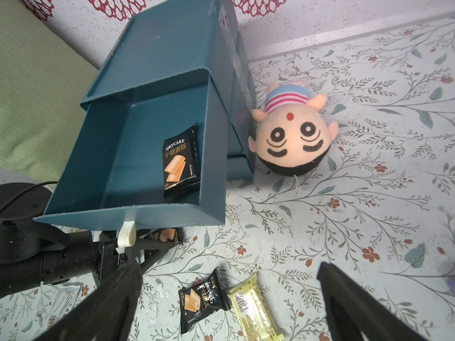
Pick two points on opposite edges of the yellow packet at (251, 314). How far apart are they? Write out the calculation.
Actual size ≈ 4.3 cm
Edges: (238, 321), (267, 308)
Size in the image = √((267 - 238)² + (321 - 308)²) = 32 px
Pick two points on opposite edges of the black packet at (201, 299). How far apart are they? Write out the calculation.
Actual size ≈ 8.1 cm
Edges: (180, 311), (226, 286)
Size in the image = √((226 - 180)² + (311 - 286)²) = 52 px
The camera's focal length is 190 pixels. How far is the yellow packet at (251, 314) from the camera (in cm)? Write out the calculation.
Depth = focal length × actual size / size in the image = 190 × 4.3 / 32 = 25.5 cm
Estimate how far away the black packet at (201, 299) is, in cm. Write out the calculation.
Depth = focal length × actual size / size in the image = 190 × 8.1 / 52 = 29.6 cm
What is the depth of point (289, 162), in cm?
29.5
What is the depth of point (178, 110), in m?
0.283
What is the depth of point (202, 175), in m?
0.159
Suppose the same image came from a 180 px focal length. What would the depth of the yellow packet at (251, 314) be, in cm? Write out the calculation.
Depth = focal length × actual size / size in the image = 180 × 4.3 / 32 = 24.2 cm
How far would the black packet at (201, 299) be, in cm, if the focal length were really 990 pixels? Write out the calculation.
Depth = focal length × actual size / size in the image = 990 × 8.1 / 52 = 154.2 cm
